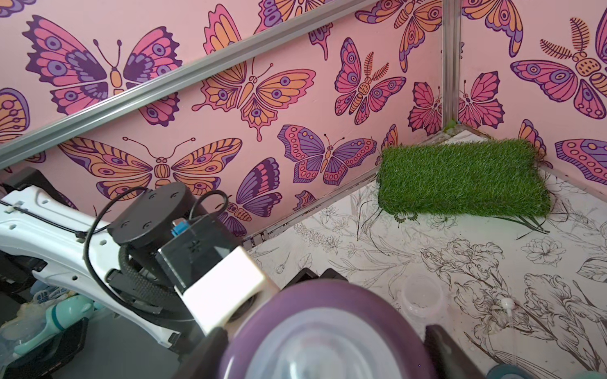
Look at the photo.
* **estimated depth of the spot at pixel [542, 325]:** 15 inches.
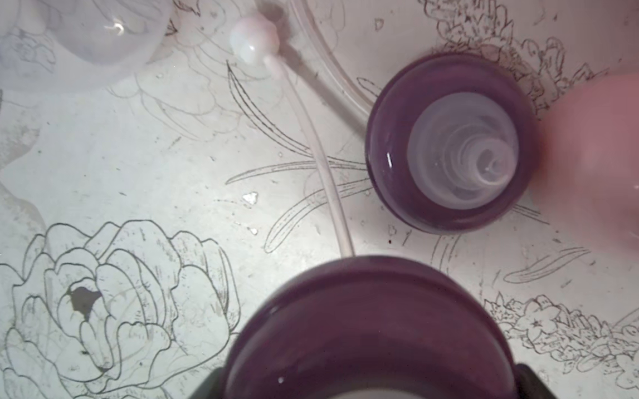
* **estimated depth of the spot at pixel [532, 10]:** 5 inches.
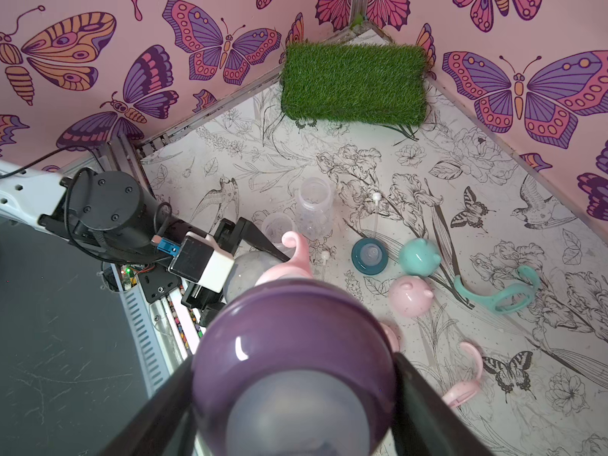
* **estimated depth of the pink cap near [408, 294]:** 17 inches.
